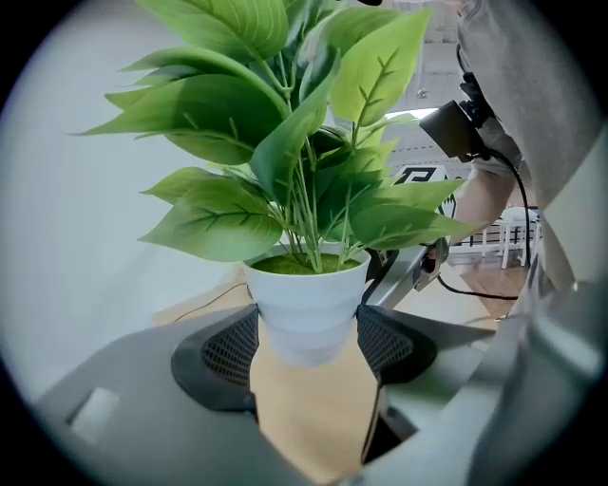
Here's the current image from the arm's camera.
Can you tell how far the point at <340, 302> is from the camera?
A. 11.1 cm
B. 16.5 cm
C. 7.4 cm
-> C. 7.4 cm
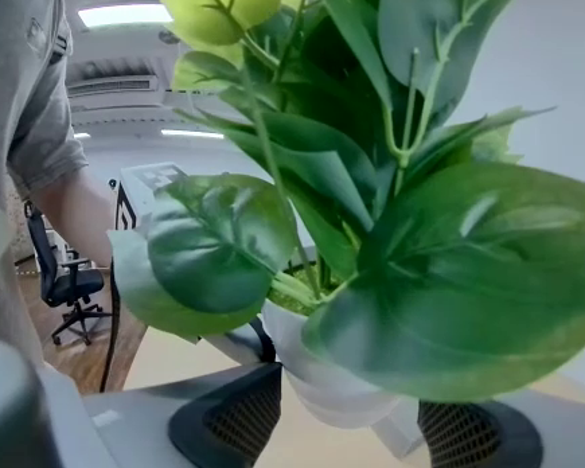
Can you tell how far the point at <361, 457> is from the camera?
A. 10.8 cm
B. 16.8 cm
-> B. 16.8 cm
